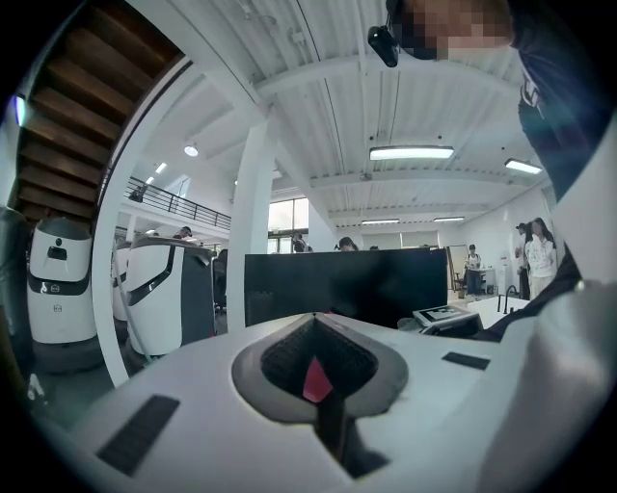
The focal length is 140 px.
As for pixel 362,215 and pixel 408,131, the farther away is pixel 362,215.
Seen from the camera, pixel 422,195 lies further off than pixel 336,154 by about 1.02 metres.
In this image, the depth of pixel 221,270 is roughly 1.94 metres.
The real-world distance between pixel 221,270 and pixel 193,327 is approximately 1.17 metres.
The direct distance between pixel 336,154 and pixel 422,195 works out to 2.64 metres.
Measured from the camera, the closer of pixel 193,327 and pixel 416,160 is pixel 193,327.
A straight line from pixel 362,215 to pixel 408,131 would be 2.82 metres long.
